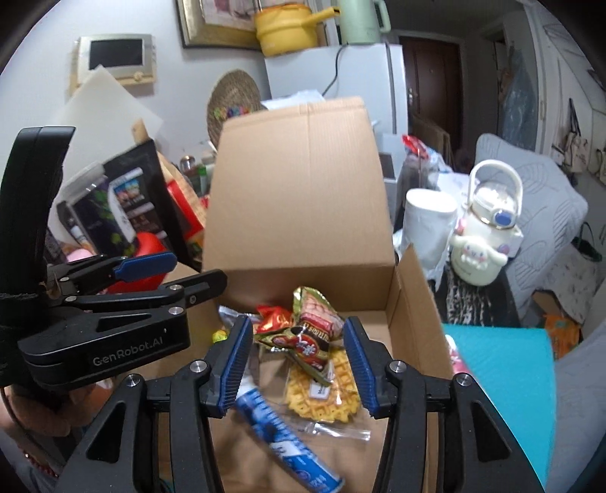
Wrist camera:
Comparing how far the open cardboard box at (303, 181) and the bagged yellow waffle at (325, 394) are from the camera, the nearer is the bagged yellow waffle.
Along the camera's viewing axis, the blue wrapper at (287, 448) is 15.0 cm out.
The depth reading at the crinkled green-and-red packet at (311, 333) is 21.2 cm.
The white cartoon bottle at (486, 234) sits 24.3 cm from the camera.
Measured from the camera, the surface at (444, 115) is 245.0 cm away.
